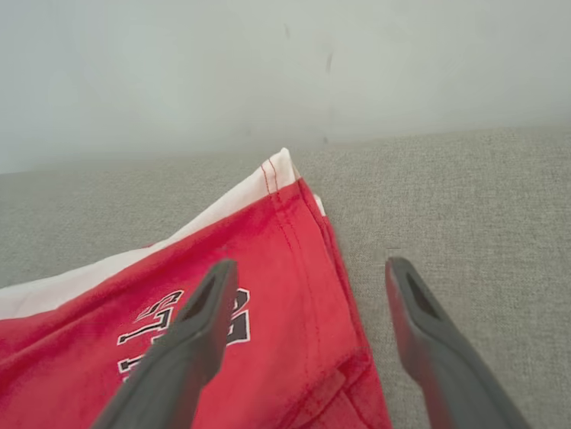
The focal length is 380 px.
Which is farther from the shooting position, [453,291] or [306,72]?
[306,72]

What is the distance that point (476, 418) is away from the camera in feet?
0.19

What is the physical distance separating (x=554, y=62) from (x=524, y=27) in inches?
1.77

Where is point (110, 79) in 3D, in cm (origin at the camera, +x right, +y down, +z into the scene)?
(-20.8, -16.2, 49.4)

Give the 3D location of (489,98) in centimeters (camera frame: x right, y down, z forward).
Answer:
(20.2, -11.6, 36.3)

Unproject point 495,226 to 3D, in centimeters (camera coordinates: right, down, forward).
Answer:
(10.4, 0.5, 17.5)

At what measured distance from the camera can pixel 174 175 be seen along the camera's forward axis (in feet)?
1.10

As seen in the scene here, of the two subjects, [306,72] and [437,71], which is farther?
[306,72]

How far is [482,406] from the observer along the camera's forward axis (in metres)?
0.06

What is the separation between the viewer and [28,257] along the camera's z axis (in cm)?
30.6

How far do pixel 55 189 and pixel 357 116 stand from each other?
317 millimetres

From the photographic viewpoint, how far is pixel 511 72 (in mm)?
341

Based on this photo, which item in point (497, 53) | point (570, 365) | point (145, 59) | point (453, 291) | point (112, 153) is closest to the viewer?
point (570, 365)

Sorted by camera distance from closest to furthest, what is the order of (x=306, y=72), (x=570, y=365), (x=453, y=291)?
(x=570, y=365), (x=453, y=291), (x=306, y=72)

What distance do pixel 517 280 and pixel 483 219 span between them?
41 millimetres

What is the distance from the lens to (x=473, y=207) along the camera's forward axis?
190 millimetres

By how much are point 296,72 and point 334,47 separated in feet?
0.16

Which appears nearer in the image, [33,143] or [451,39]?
[451,39]

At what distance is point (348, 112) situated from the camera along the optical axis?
0.42 meters

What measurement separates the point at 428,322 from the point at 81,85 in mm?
555

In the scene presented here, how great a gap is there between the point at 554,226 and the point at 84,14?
1.615 feet

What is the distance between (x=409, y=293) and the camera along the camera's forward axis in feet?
0.29

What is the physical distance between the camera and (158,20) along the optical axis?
1.387 feet
